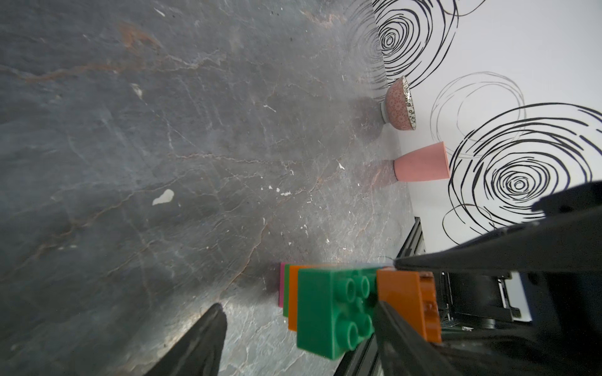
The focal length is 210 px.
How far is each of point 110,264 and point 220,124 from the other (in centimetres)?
9.6

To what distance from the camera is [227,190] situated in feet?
0.470

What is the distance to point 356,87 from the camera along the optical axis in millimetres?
386

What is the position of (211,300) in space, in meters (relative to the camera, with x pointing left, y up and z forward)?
(0.051, -0.061, 0.124)

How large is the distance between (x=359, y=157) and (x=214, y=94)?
10.06 inches

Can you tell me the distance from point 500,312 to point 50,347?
0.446m

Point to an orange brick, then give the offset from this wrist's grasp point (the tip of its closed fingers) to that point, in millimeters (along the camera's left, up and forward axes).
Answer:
[408, 299], offset (-51, 3, 2)

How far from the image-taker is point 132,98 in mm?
108

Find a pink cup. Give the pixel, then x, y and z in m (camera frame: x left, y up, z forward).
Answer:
(422, 161), at (-0.276, 0.060, 0.467)

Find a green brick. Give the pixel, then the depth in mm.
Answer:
(325, 309), 90 mm

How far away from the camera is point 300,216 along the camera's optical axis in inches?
7.93

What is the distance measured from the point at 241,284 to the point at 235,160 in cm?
8.0

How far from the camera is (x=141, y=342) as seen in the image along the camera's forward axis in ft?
0.315

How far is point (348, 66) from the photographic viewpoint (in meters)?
0.372

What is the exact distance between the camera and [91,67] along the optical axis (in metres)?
0.097

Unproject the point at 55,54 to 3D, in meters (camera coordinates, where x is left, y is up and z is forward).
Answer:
(0.102, 0.054, 0.088)

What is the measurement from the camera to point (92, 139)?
9.3 cm

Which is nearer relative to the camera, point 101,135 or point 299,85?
point 101,135

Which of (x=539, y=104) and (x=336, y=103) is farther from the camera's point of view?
(x=539, y=104)

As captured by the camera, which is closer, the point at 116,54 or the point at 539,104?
the point at 116,54
